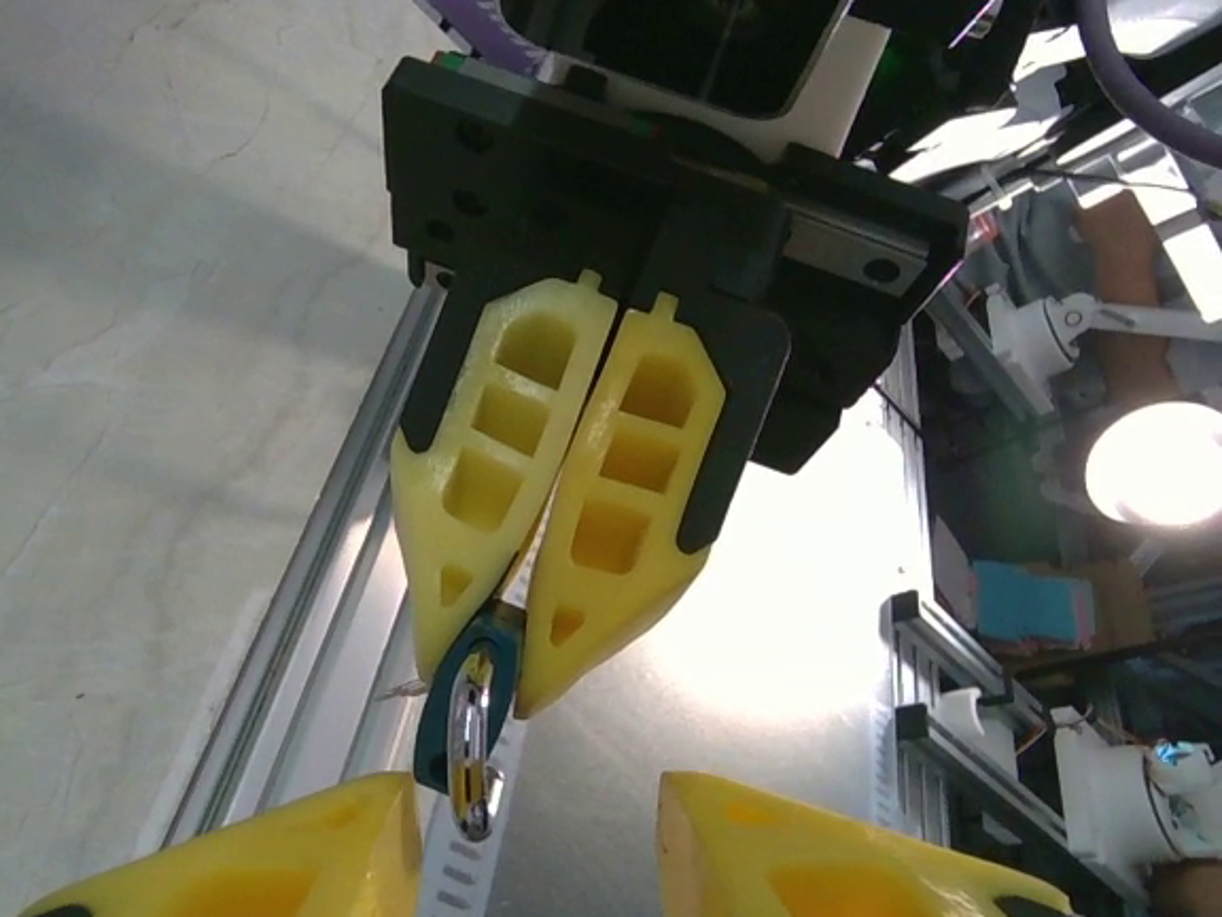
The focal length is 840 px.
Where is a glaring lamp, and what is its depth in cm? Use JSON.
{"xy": [1157, 463], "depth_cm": 79.6}
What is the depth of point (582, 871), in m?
0.423
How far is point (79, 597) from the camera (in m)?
0.306
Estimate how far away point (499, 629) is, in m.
0.121
